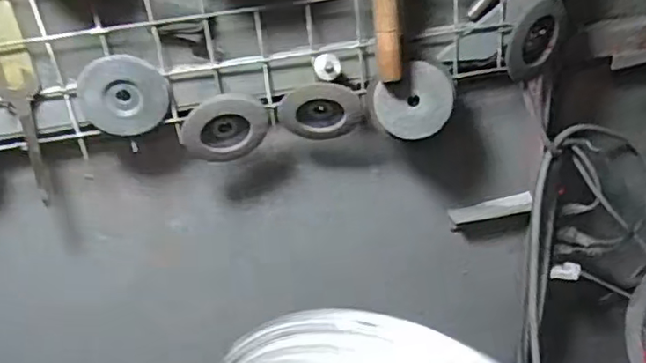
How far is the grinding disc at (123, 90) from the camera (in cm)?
66.0
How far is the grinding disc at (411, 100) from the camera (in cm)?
69.8
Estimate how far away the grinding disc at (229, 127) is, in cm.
68.6
